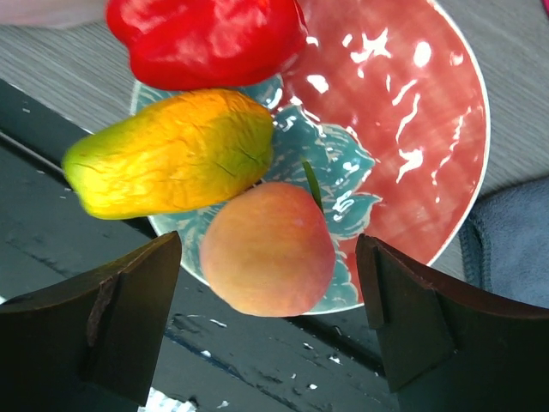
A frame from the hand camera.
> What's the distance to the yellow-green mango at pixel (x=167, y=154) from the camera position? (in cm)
around 15.7 centimetres
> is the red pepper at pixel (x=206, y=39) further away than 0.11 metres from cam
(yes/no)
yes
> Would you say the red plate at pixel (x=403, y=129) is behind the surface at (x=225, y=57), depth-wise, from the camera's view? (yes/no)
yes
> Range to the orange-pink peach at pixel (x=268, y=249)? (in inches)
around 6.0 inches
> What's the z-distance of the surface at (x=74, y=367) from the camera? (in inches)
around 2.8 inches
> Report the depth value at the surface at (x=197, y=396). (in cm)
around 25.8 centimetres
